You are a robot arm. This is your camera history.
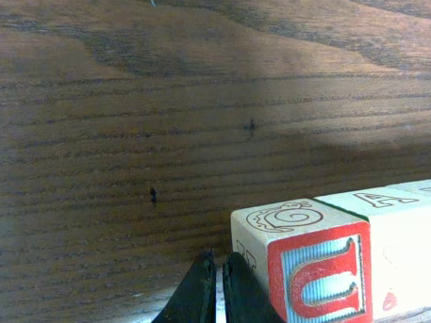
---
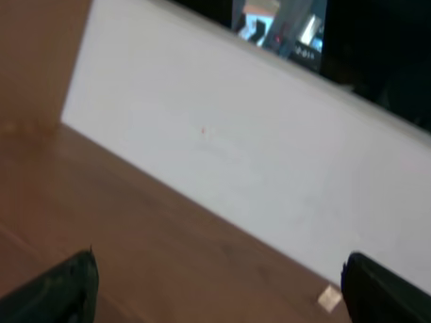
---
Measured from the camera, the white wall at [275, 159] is six hundred fifty-three millimetres away.
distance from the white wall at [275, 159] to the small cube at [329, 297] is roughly two hundred ninety-three millimetres
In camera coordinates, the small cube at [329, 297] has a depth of five hundred ninety-two millimetres.
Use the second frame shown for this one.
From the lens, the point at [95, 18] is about six hundred seventy-nine millimetres away.
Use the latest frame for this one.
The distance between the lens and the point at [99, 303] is four hundred seven millimetres.
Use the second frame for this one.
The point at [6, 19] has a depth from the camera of five hundred twenty-five millimetres.
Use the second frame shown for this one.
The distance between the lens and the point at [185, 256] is five hundred fifty-five millimetres.
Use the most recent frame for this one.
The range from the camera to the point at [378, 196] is six hundred fourteen millimetres.
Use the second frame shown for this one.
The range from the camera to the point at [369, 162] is six hundred two millimetres.
